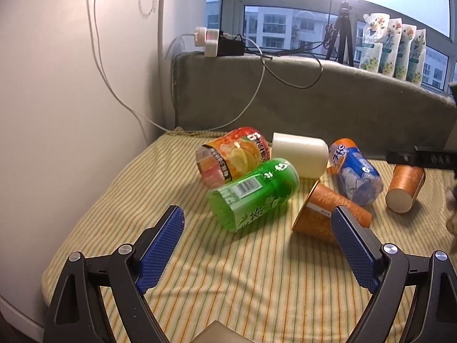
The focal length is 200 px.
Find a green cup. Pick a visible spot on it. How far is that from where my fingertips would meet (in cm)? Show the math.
Where the fingertips would meet: pixel (257, 204), depth ≈ 13.1 cm
Green cup: pixel (242, 200), depth ≈ 22.1 cm
Forward = object depth - fingertip depth = 22.1 - 13.1 = 9.0 cm
Right of the fingertips ≈ -1.7 cm
Down from the fingertips ≈ 2.0 cm
Total distance = √(forward² + right² + down²) = √(9.0² + (-1.7)² + 2.0²) = 9.4 cm
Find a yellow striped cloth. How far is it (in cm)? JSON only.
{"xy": [284, 289], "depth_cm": 17.3}
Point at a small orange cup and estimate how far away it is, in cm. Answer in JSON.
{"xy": [313, 220], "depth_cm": 20.8}
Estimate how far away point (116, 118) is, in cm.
34.0
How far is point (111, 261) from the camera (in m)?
0.056
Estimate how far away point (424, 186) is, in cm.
32.6
